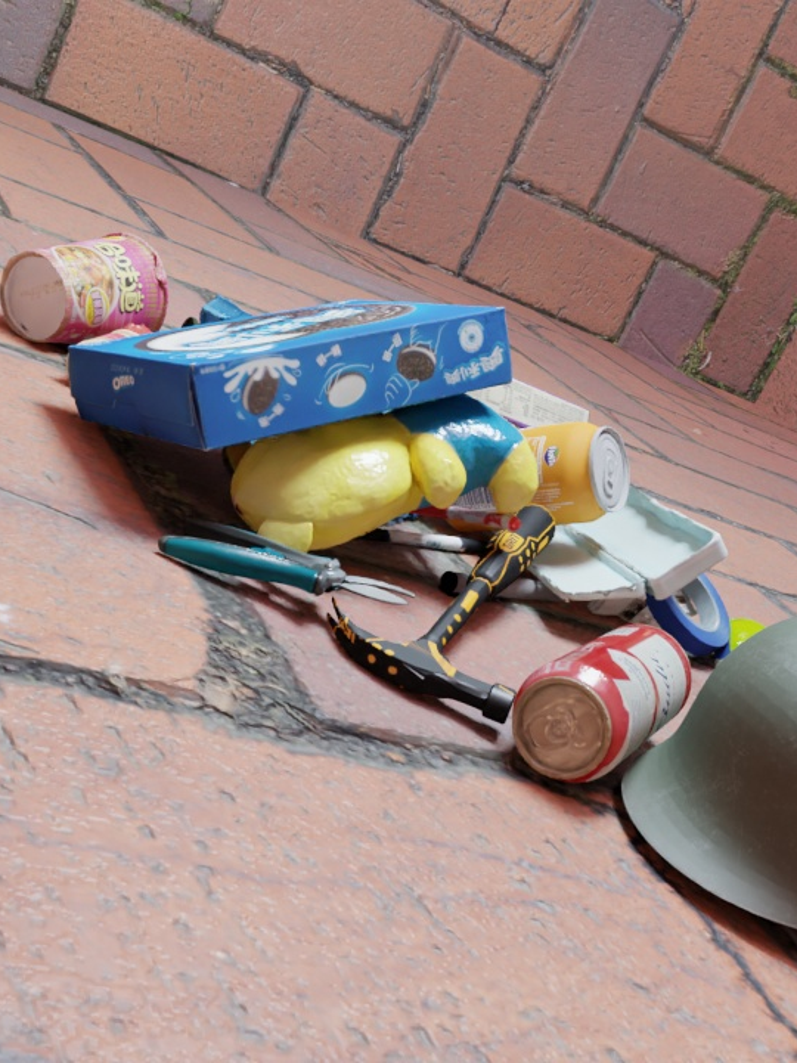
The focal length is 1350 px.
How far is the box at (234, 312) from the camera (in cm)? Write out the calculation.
Edge pixels: (216, 295), (414, 509)
Real span ≈ 22.9 cm
Span in pixels = √((414 − 216)² + (509 − 295)²) = 292 px
Distance = focal length × real span / span in pixels = 1350 × 22.9 / 292 = 105.9 cm
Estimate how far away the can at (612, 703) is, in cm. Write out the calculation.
Edge pixels: (518, 753), (687, 655)
Real span ≈ 11.3 cm
Span in pixels = √((687 − 518)² + (753 − 655)²) = 195 px
Distance = focal length × real span / span in pixels = 1350 × 11.3 / 195 = 78.2 cm
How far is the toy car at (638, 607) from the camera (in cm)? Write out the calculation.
Edge pixels: (587, 610), (684, 603)
Real span ≈ 7.8 cm
Span in pixels = √((684 − 587)² + (610 − 603)²) = 97 px
Distance = focal length × real span / span in pixels = 1350 × 7.8 / 97 = 108.6 cm
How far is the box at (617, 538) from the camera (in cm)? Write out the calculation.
Edge pixels: (556, 594), (702, 524)
Real span ≈ 12.7 cm
Span in pixels = √((702 − 556)² + (594 − 524)²) = 162 px
Distance = focal length × real span / span in pixels = 1350 × 12.7 / 162 = 105.8 cm
